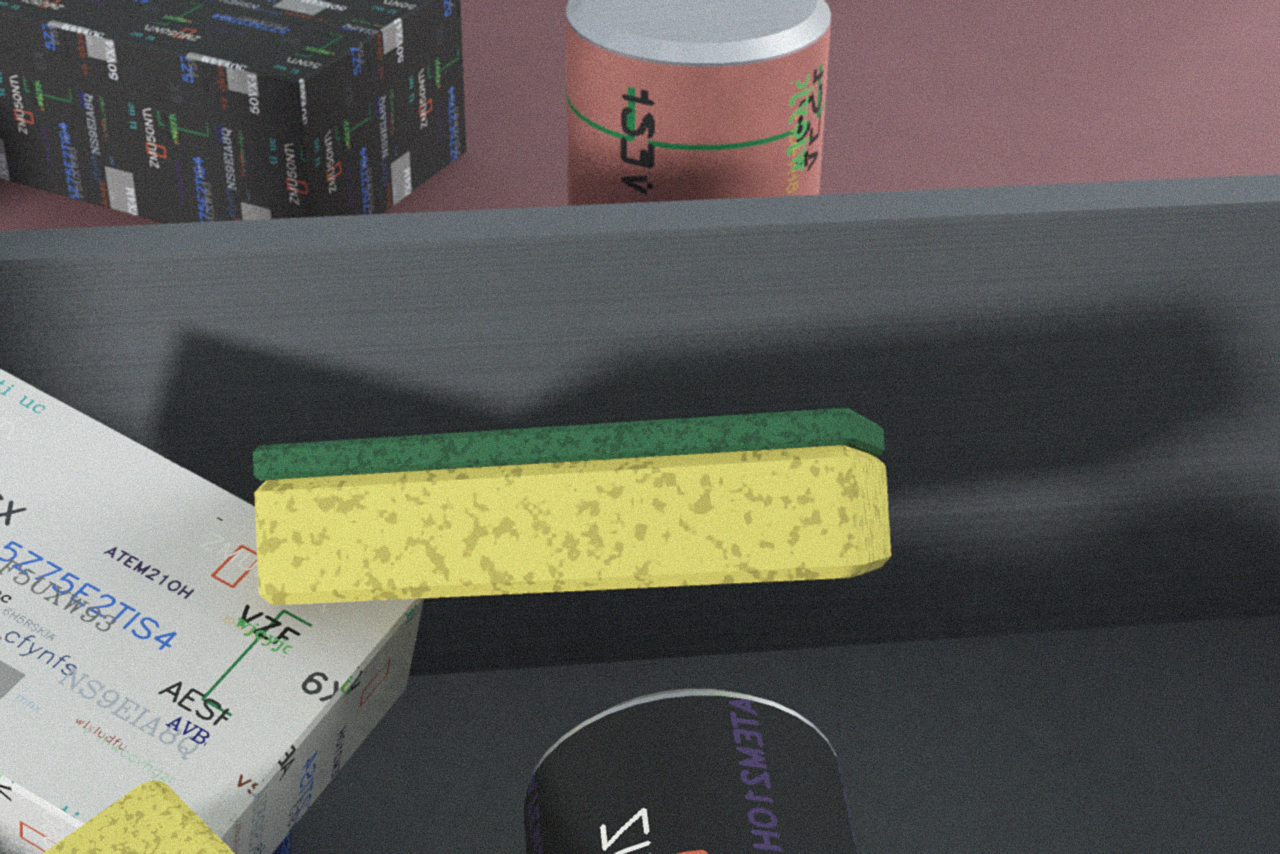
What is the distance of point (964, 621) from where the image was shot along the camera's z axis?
489 mm

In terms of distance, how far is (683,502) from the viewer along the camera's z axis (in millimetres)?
328

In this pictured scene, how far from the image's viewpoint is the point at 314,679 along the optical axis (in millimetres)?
339

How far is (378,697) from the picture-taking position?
1.183 feet

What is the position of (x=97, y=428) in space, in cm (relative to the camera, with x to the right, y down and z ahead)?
(-10.0, 0.0, 37.0)

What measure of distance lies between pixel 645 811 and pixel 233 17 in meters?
0.430

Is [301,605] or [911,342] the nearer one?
[301,605]

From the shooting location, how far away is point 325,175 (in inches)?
25.30

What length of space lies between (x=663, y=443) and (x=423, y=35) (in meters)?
0.379

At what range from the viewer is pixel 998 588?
484 mm

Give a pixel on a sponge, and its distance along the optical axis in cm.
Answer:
(573,508), 33.1 cm

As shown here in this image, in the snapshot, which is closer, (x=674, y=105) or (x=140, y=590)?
(x=140, y=590)

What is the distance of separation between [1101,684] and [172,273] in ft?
0.775

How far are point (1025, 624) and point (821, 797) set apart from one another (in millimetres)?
194

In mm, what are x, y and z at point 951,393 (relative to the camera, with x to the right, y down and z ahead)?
(70, -8, 451)

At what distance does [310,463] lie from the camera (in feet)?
1.117

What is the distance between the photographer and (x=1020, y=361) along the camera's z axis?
44.8cm

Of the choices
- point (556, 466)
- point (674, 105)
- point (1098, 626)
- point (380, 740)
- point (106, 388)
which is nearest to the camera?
point (556, 466)
